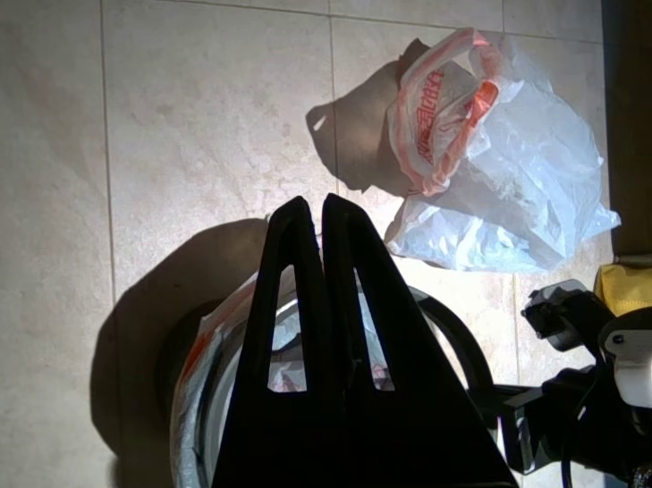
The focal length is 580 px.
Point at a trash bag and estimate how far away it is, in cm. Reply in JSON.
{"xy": [493, 143], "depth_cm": 55.0}
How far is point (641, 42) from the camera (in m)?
1.01
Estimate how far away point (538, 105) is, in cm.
60.6
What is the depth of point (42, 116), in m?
0.69
